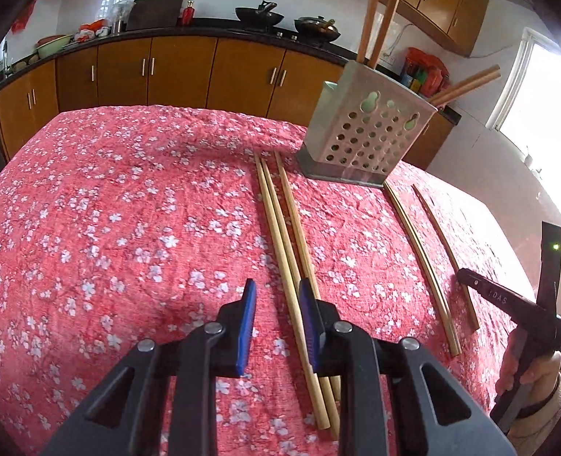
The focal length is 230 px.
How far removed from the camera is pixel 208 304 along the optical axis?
0.132 meters

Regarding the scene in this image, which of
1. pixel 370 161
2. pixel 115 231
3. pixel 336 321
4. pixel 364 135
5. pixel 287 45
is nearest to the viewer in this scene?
pixel 336 321

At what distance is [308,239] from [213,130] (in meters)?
0.200

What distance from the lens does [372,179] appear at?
0.937ft

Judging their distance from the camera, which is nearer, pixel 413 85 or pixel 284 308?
pixel 284 308

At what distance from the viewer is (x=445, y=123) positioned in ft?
4.504

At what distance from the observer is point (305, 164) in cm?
25.9

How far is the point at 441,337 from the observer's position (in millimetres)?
159

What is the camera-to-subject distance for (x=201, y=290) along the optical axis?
0.448 feet

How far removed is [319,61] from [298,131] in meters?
1.091

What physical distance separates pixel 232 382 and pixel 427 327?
0.582 ft

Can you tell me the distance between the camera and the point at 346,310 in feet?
0.513

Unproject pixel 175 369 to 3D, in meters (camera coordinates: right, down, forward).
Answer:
(-0.037, 0.049, 0.061)

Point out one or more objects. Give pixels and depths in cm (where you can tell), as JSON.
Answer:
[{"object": "red floral cloth", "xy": [115, 219], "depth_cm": 14.8}, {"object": "bright window", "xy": [534, 84]}, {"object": "perforated metal utensil holder", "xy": [366, 133], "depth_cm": 21.9}]

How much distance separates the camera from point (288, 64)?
1.034 m

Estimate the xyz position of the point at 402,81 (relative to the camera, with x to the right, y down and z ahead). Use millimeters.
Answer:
(1089, -1308, 1471)

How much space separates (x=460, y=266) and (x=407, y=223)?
116 mm

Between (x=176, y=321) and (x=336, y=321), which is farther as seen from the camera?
(x=176, y=321)
